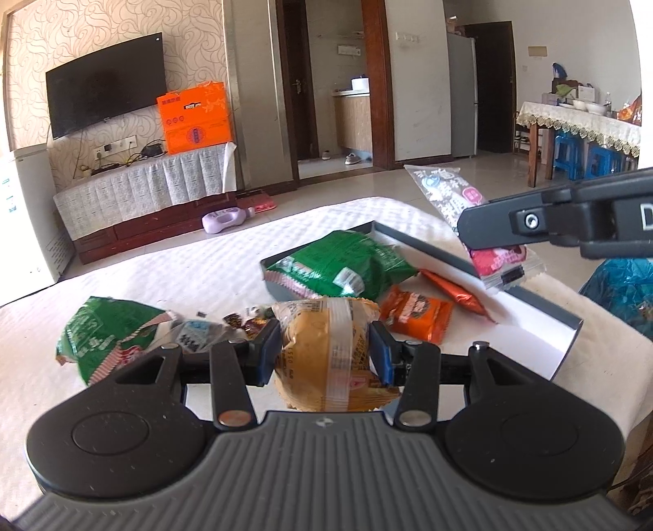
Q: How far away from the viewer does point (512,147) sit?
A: It's roughly 3.6 metres from the lens.
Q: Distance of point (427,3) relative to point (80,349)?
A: Approximately 3.6 metres.
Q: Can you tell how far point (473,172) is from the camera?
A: Estimated at 2.6 metres.
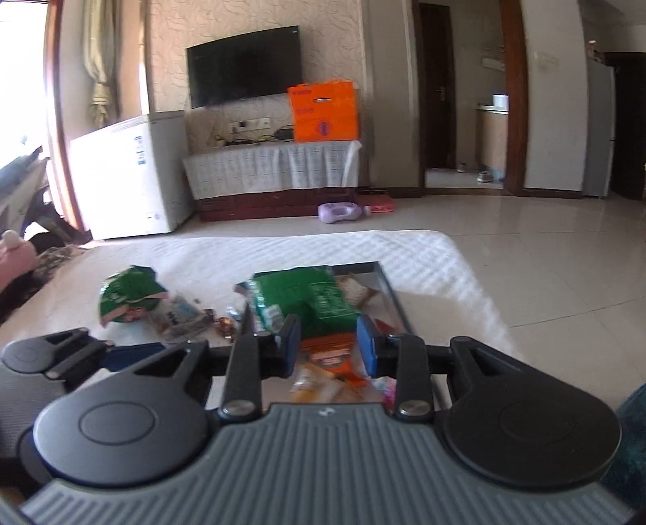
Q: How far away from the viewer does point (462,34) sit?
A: It's roughly 2.7 metres from the lens.
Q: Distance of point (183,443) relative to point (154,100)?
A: Approximately 2.9 metres.
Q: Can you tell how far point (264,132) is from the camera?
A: Estimated at 2.2 metres.
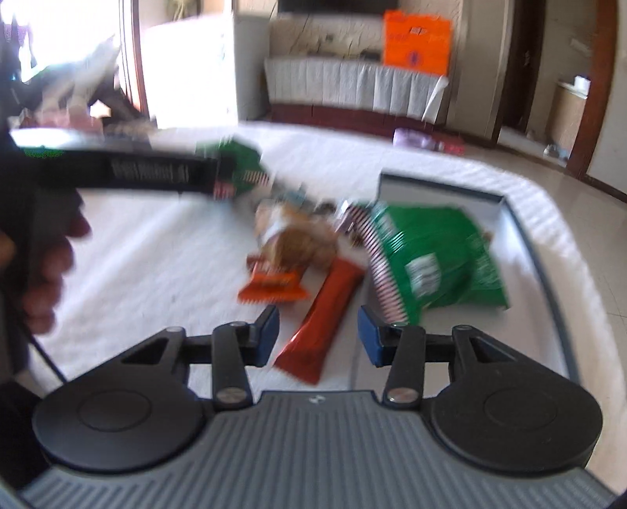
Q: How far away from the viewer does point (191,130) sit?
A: It's roughly 0.6 metres from the lens.
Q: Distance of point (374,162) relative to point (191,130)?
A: Approximately 0.4 metres.
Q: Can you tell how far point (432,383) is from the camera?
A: Estimated at 0.2 metres.
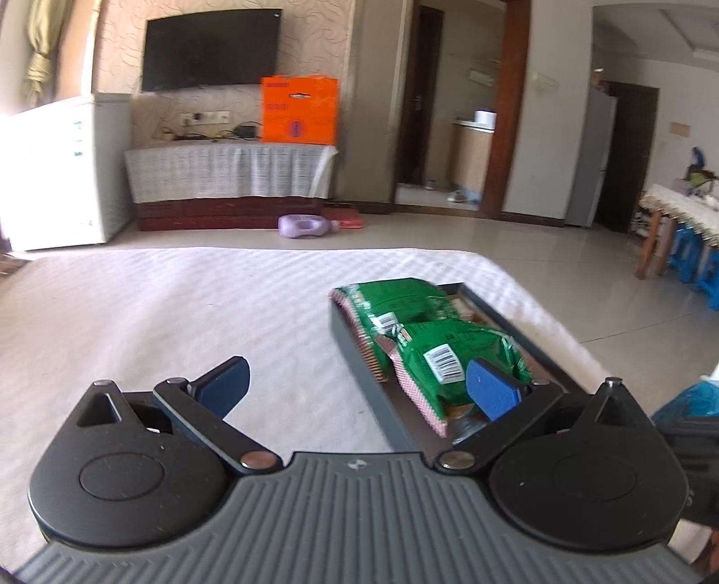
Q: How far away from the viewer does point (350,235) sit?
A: It's roughly 2.0 metres from the lens.
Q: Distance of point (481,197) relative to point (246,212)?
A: Approximately 2.0 metres.
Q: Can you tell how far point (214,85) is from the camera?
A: Estimated at 1.8 metres.
